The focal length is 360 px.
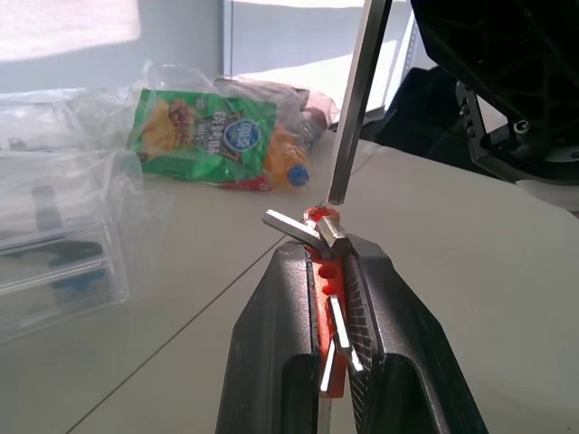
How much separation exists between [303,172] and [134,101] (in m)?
0.288

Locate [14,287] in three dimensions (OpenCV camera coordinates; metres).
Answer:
(-0.214, 0.054, 0.278)

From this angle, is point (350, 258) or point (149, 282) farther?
point (149, 282)

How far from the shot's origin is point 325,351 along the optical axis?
0.227ft

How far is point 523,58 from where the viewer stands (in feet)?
0.270

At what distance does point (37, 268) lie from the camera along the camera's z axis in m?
0.284

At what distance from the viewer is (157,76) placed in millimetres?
558

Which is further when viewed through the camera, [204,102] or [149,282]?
[204,102]

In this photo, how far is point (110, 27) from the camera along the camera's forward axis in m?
0.780

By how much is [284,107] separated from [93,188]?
0.364 meters

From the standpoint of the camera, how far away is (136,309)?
311 mm

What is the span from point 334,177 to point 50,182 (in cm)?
28.8

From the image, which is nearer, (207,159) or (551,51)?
(551,51)

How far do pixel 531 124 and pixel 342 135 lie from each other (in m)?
0.061

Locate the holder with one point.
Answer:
(317, 271)

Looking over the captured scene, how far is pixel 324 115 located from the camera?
2.244 feet

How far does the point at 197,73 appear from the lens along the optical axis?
1.873ft

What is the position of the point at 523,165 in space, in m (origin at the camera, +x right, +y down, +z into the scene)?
(0.083, -0.019, 0.124)
